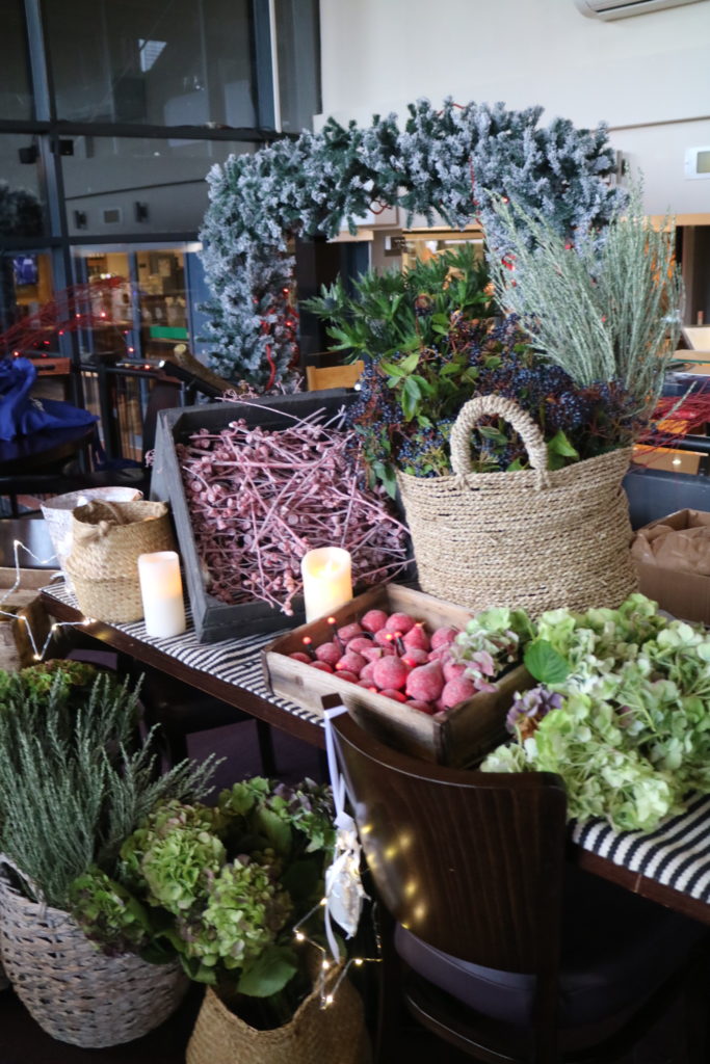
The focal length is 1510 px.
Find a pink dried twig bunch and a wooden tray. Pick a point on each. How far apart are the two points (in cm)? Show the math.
Pink dried twig bunch: at (284, 507), depth ≈ 275.9 cm
Wooden tray: at (390, 714), depth ≈ 228.4 cm
Difference across the image ≈ 36.7 cm
Depth difference = 275.9 − 228.4 = 47.5 cm
Total distance = √(difference across the image² + depth difference²) = √(36.7² + 47.5²) = 60.0 cm
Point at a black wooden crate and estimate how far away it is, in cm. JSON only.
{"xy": [174, 493], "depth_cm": 278.6}
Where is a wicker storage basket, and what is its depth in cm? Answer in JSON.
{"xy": [522, 526], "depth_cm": 242.5}
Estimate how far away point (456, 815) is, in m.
2.079
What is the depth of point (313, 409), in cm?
293.3
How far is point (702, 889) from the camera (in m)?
2.009
